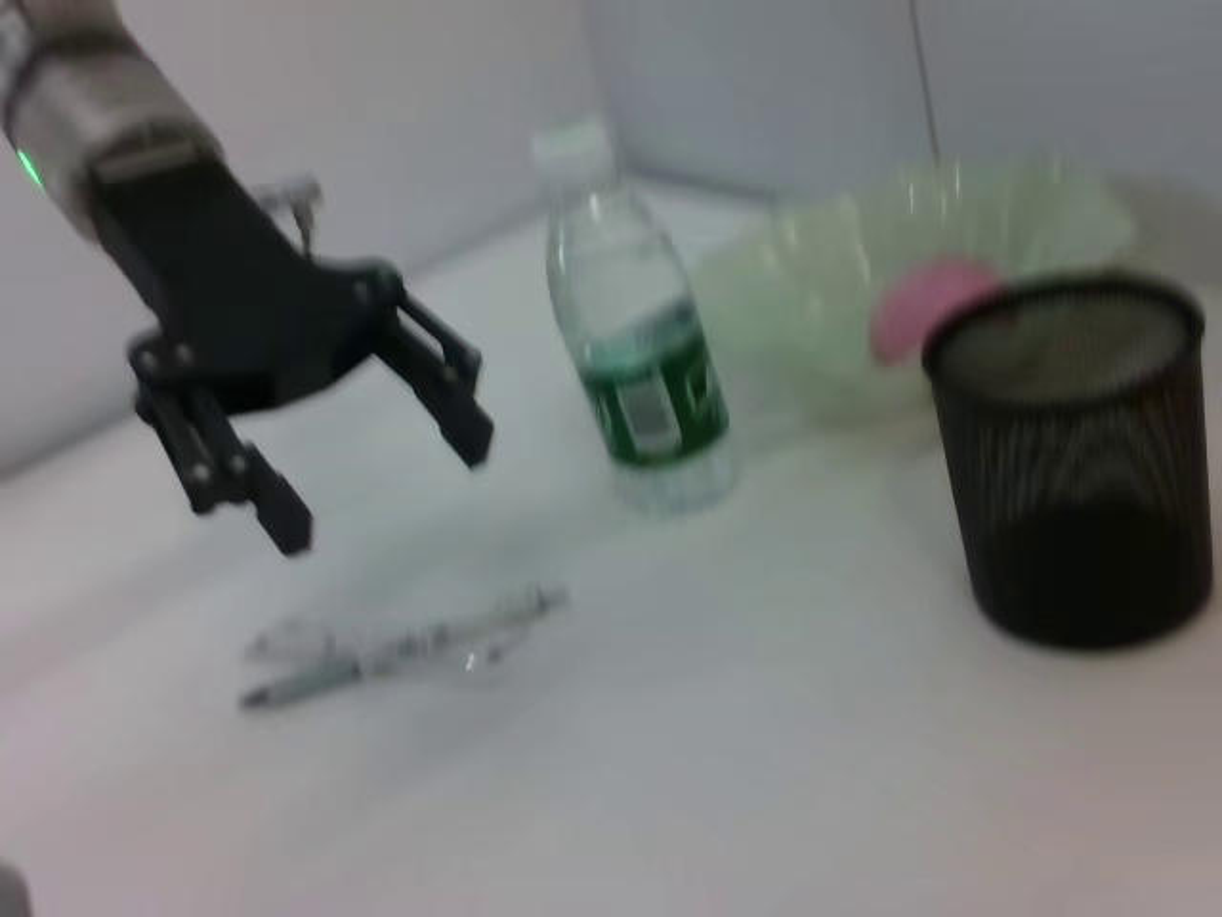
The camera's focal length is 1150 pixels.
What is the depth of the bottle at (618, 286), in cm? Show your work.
Actual size ~ 17.7 cm
Opposite edges: (567, 128), (690, 510)
Size in pixels = sqrt((690 - 567)**2 + (510 - 128)**2) = 401 px
Depth = focal length * actual size / size in pixels = 1150 * 17.7 / 401 = 50.8 cm
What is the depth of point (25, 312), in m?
0.802
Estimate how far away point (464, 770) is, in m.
0.431
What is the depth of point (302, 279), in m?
0.402
